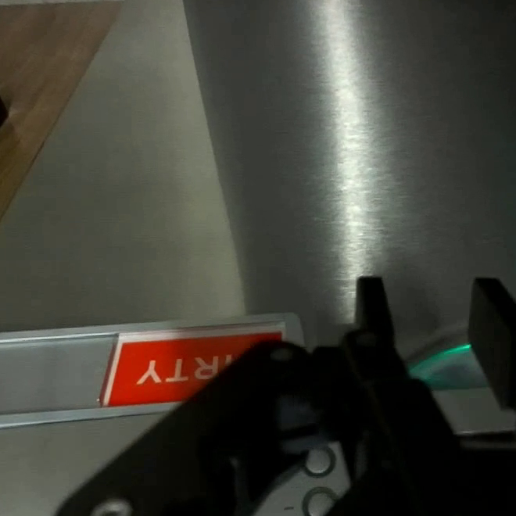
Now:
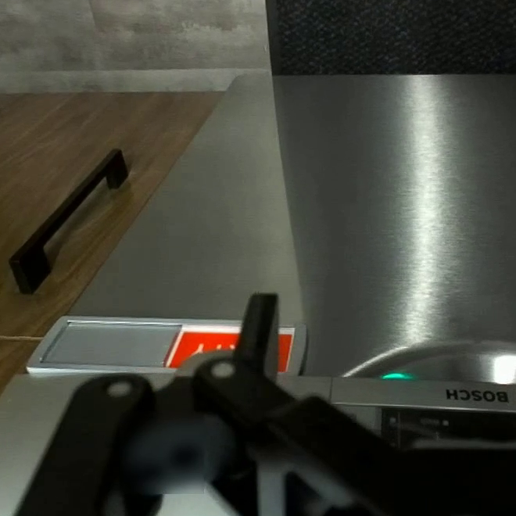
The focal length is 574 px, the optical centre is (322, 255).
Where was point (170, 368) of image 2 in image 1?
[113, 407]
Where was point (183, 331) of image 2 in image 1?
[121, 342]
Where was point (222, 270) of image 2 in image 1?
[161, 244]
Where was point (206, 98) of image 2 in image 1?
[100, 10]
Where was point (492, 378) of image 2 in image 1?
out of view
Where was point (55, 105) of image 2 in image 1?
out of view
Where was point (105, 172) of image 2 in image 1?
out of view
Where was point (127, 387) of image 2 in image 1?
on the gripper
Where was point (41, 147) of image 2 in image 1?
out of view
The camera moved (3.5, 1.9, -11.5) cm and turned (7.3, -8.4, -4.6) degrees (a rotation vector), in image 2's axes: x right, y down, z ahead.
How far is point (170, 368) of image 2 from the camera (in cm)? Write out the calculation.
Match in image 1: (113, 407)
Lens distortion: small
Without the rotation = (113, 407) rotated by (-7.3, 8.4, 4.6) degrees = (184, 466)
Parallax in y = 466 − 368 = 98 px
Pixels from centre = 466 − 255 = 211 px
Depth = (focal length × move down − pixels from centre × move ahead) / parallax = (574 × 1.9 − 211 × (-11.5)) / 98 = (1090.6 − (-2426.5)) / 98 = 3517.1 / 98 = 35.9 cm
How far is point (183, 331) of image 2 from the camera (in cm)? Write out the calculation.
Match in image 1: (121, 342)
Lens distortion: small
Without the rotation = (121, 342) rotated by (-7.3, 8.4, 4.6) degrees = (199, 401)
Parallax in y = 401 − 331 = 70 px
Pixels from centre = 401 − 255 = 146 px
Depth = (focal length × move down − pixels from centre × move ahead) / parallax = (574 × 1.9 − 146 × (-11.5)) / 70 = (1090.6 − (-1679)) / 70 = 2769.6 / 70 = 39.6 cm
